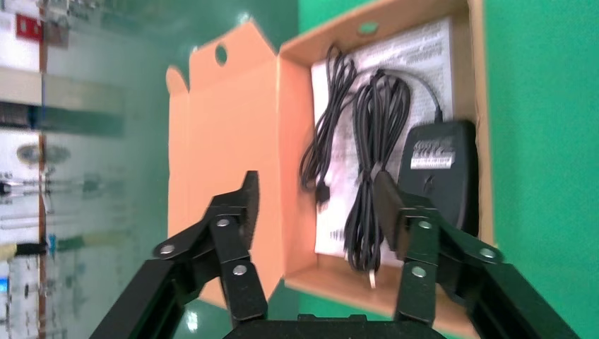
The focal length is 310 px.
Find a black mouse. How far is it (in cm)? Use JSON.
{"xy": [438, 169], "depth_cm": 23.0}
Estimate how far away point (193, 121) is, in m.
0.46
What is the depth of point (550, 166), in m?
0.20
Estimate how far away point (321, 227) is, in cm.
32.6
